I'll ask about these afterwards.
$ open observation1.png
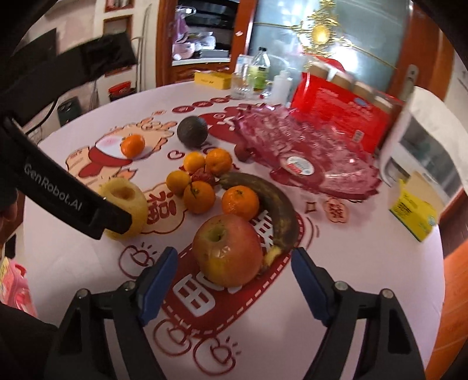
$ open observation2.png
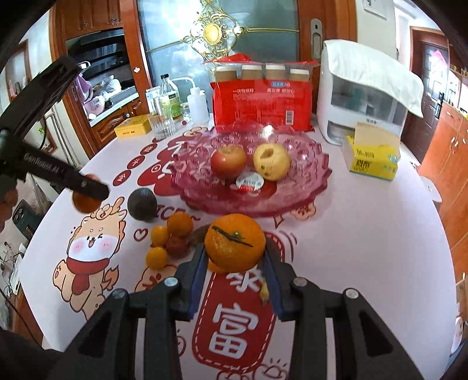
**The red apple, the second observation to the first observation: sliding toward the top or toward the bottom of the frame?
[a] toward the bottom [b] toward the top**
a

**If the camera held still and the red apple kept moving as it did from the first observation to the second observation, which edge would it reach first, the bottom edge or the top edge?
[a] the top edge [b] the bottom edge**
a

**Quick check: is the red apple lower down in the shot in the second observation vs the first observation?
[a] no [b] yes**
a

